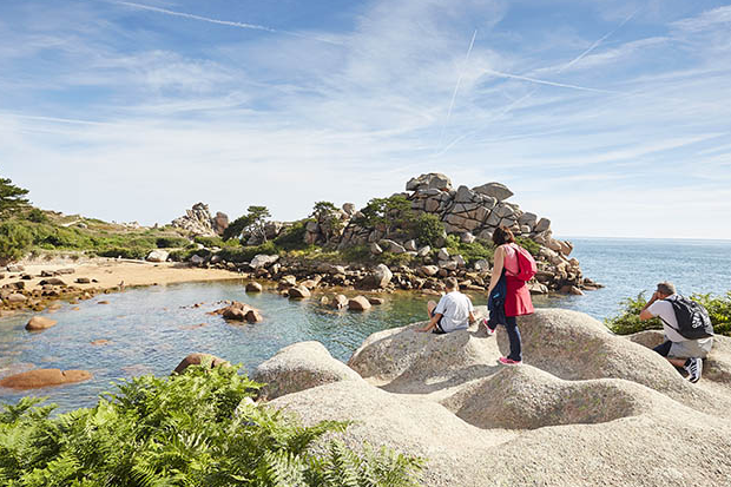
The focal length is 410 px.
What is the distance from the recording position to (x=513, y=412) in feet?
19.7

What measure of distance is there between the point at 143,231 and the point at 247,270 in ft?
137

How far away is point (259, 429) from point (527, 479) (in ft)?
8.29

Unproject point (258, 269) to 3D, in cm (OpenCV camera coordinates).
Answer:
(-1150, 282, 4441)

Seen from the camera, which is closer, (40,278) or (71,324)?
(71,324)

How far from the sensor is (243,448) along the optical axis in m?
3.42

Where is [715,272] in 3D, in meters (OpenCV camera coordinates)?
(57.81, 4.90, 66.51)

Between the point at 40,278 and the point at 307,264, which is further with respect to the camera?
the point at 307,264

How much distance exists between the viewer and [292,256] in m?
49.3

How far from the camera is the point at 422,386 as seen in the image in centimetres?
792

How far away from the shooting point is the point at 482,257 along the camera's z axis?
4408 cm

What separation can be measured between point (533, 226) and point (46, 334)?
47.6 meters

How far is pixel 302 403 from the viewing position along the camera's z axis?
5436 millimetres

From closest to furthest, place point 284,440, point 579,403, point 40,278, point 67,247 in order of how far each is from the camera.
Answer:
point 284,440, point 579,403, point 40,278, point 67,247

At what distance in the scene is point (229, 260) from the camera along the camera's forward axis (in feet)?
170

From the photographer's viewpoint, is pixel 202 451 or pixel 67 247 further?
pixel 67 247

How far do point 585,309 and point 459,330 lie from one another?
998 inches

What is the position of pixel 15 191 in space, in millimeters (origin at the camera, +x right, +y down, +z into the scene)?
(-40117, -5957, 47301)

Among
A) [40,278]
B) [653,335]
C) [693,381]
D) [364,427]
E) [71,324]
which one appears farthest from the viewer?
[40,278]

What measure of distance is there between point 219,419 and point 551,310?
7.72m

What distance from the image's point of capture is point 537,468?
157 inches

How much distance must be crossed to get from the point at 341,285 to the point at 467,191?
79.4ft

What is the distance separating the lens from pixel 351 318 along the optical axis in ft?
81.8
